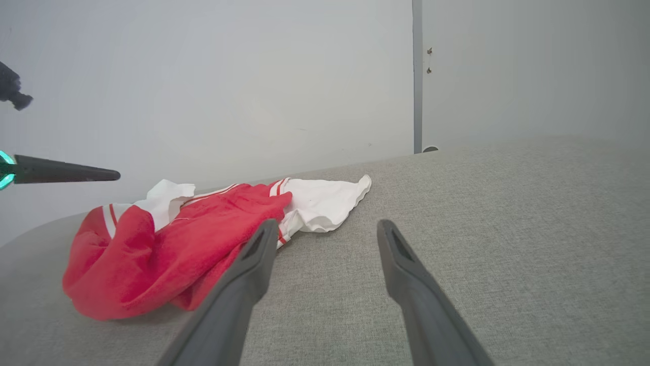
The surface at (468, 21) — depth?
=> I'd say 503 millimetres.
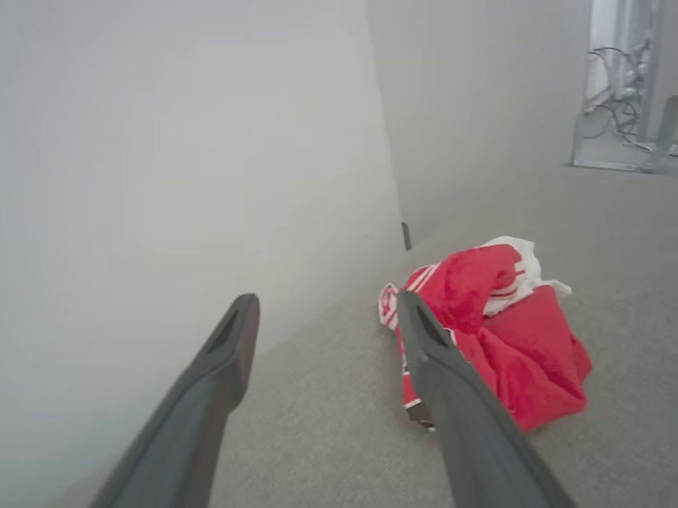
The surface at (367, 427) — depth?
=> I'd say 287 millimetres.
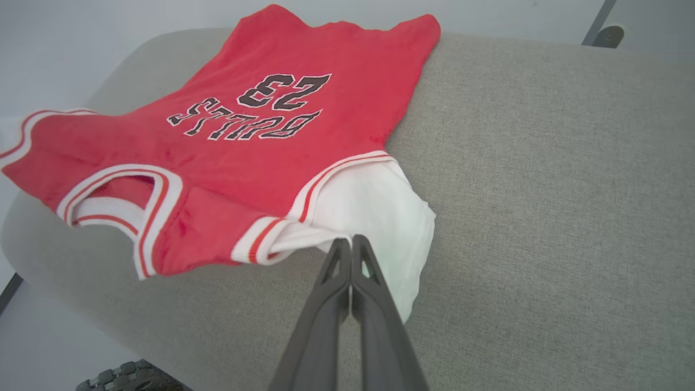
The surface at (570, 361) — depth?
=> I'd say 185 millimetres.
